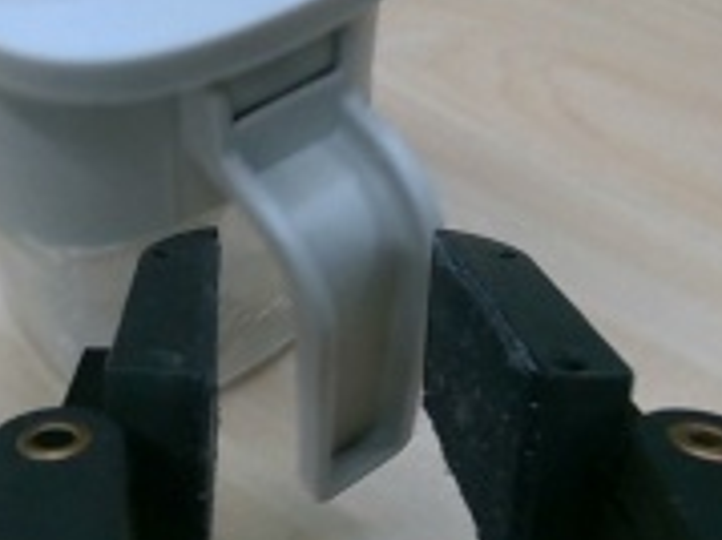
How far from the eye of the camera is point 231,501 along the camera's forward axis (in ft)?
0.60

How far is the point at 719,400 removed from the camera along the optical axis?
0.678 feet

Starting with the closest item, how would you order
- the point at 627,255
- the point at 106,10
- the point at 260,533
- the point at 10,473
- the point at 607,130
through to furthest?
the point at 10,473, the point at 106,10, the point at 260,533, the point at 627,255, the point at 607,130

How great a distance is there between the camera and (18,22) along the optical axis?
9.1 cm

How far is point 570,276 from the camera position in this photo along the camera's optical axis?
0.22 metres

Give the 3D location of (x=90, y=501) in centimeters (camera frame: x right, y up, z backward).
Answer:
(-1.9, -1.7, -6.1)

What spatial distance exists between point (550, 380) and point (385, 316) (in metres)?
0.05

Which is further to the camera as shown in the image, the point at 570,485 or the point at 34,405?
the point at 34,405

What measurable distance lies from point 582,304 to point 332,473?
9.0 cm

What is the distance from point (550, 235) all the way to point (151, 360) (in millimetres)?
167

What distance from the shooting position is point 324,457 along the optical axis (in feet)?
0.49

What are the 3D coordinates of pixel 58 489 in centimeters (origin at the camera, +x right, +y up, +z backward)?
(-2.2, -1.6, -6.2)

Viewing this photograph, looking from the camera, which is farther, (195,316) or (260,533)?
(260,533)

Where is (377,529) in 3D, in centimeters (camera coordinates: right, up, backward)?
(0.3, -5.3, -18.3)

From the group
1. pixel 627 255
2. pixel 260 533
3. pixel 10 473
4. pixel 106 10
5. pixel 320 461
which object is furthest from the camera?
pixel 627 255

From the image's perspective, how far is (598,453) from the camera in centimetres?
7.8

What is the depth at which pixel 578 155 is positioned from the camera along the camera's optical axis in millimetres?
243

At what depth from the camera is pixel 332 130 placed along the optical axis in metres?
0.11

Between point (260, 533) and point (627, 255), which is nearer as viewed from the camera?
point (260, 533)

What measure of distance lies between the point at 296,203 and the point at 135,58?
26 millimetres

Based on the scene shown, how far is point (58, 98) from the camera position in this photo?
93 mm
